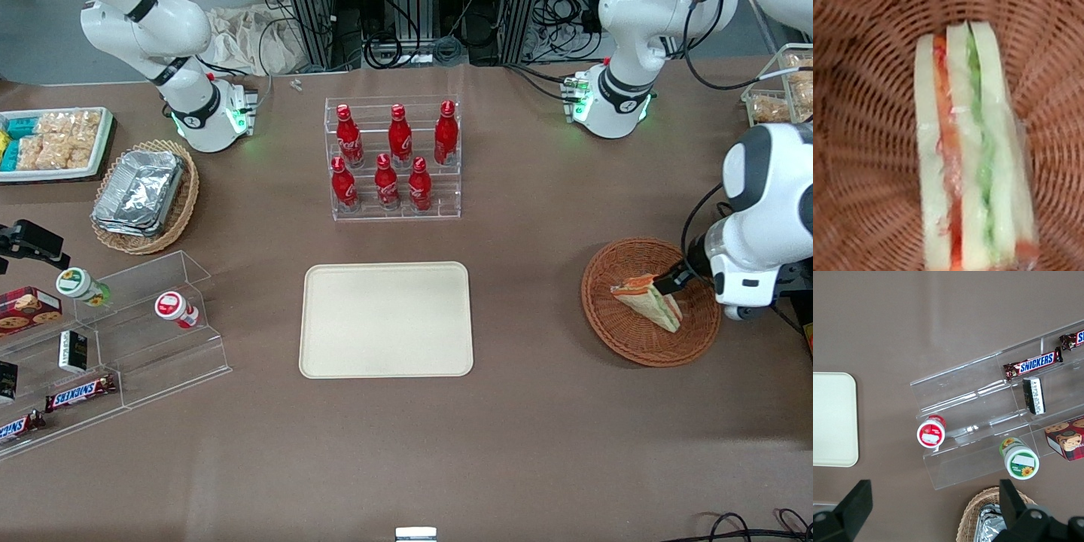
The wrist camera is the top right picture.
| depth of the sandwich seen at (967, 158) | 26 cm |
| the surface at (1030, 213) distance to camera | 26 cm |
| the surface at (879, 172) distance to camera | 37 cm |
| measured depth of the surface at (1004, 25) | 33 cm |
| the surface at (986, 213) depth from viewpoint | 25 cm |
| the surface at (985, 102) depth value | 28 cm |
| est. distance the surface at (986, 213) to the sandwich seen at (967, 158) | 3 cm |
